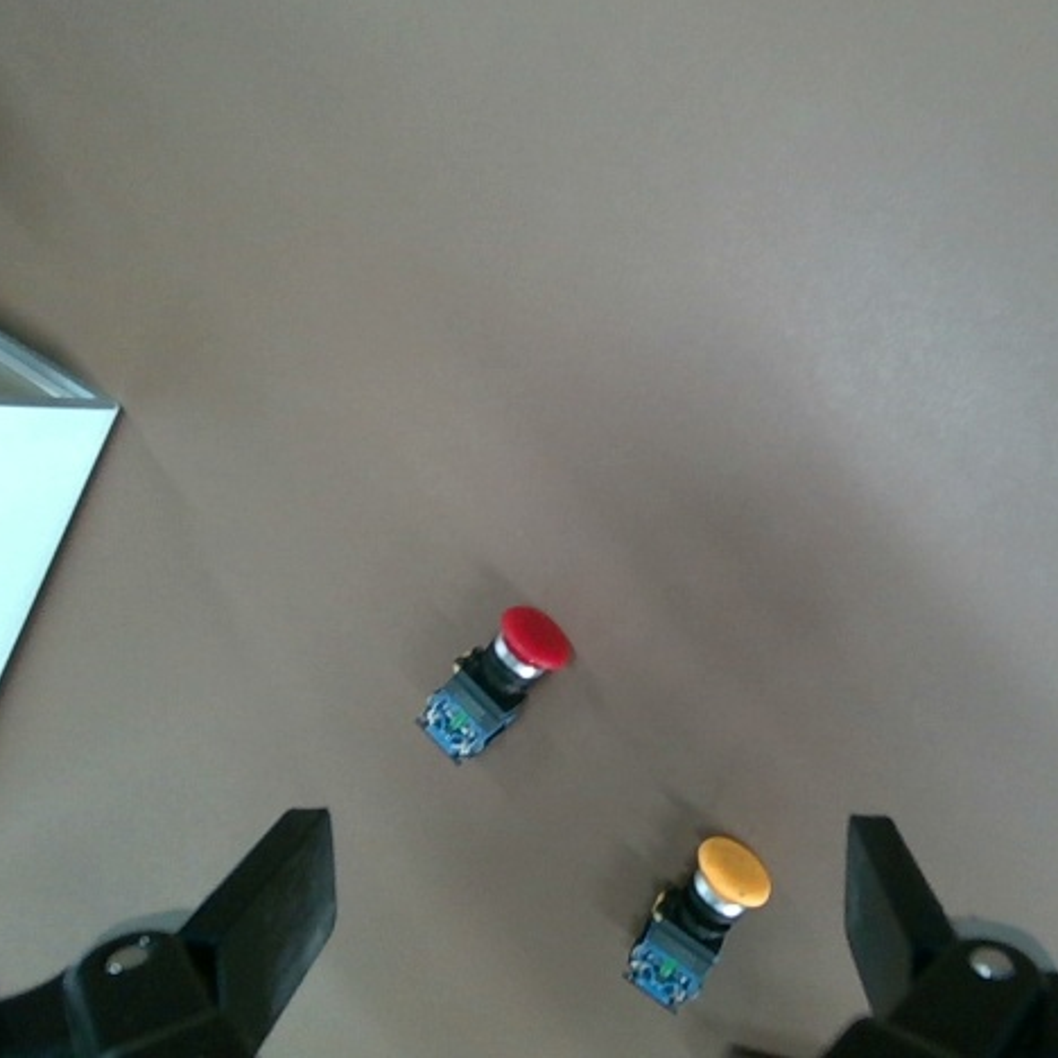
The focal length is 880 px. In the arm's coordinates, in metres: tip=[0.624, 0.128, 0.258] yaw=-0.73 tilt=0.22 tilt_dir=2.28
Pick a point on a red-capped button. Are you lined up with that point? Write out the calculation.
Red-capped button: pixel (532, 638)
Where the gripper would land: (748, 596)
Offset right in the image ~ -0.101 m
Offset up in the image ~ -0.019 m
Image right, in the arm's axes = (cos(yaw), sin(yaw)) = (cos(-0.73), sin(-0.73)) = (0.745, -0.667)
Image up, in the arm's axes = (-sin(yaw), cos(yaw)) = (0.667, 0.745)
Move = offset right * image right + offset up * image up = -0.101 * (0.745, -0.667) + (-0.019) * (0.667, 0.745) = (-0.088, 0.053) m
New position = tip + move = (0.624, 0.128) + (-0.088, 0.053) = (0.536, 0.181) m
Length of the move = sqrt((-0.088)**2 + 0.053**2) = 0.103 m
Lined up (within 0.02 m)? 0.103 >= 0.02, so no
